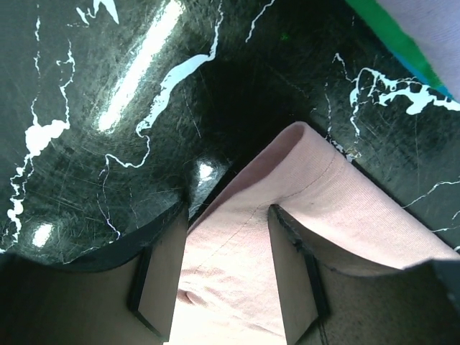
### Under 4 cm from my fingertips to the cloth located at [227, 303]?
no

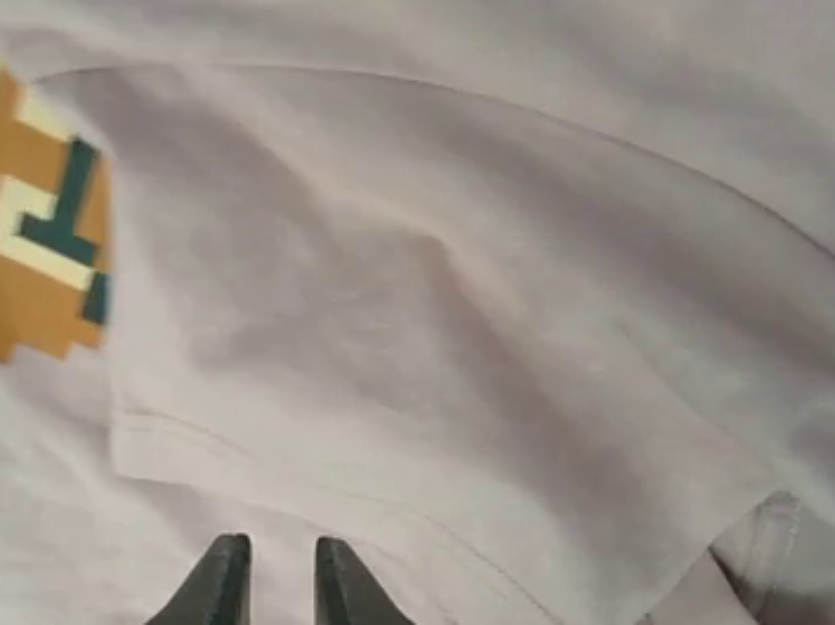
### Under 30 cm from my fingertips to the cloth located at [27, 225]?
yes

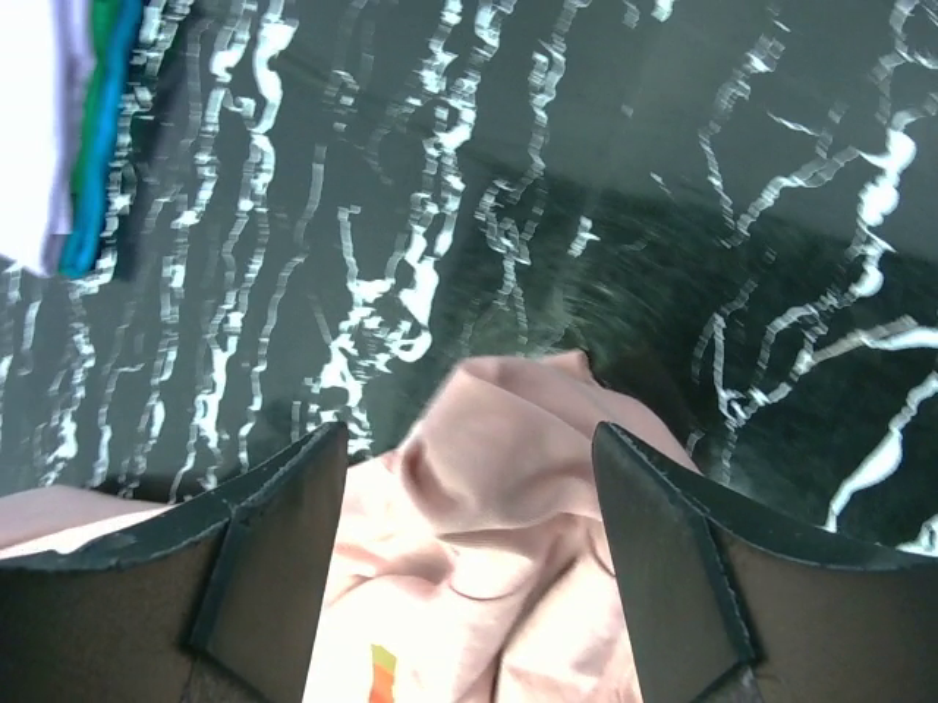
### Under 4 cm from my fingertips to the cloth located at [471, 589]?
no

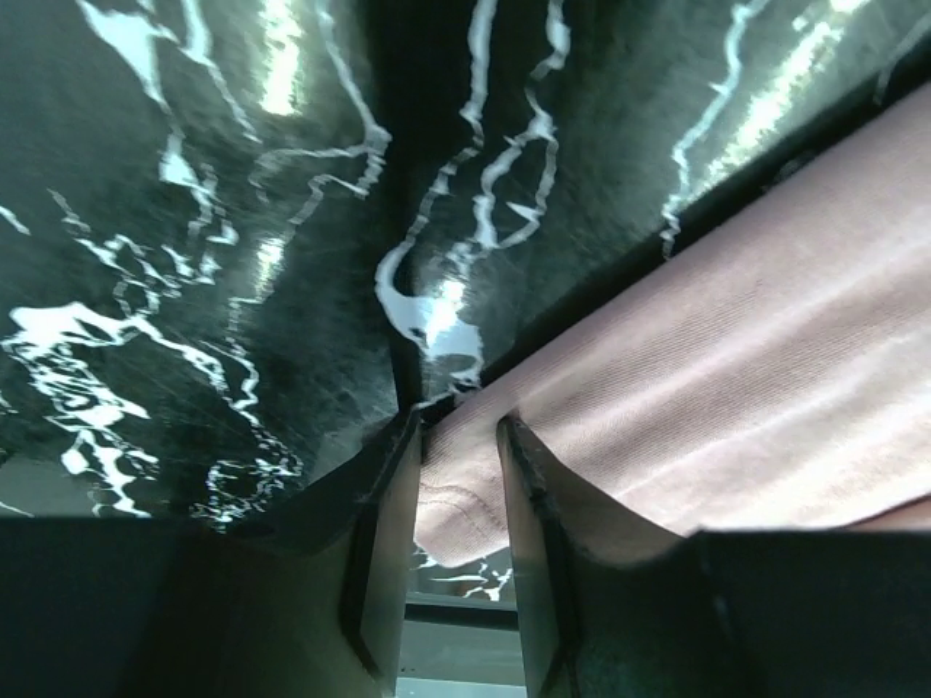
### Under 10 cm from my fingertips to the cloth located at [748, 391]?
yes

